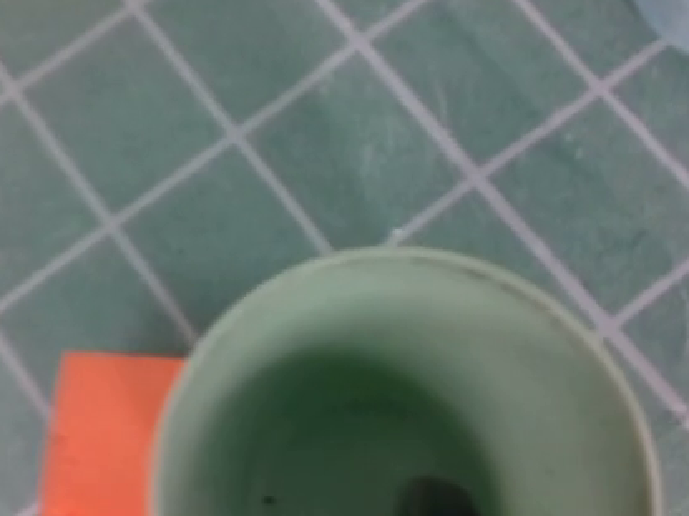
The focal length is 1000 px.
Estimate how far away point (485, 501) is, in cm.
22.0
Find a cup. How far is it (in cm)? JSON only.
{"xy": [402, 450], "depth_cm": 24.4}
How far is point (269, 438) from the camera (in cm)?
23.7
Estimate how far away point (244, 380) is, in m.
0.199
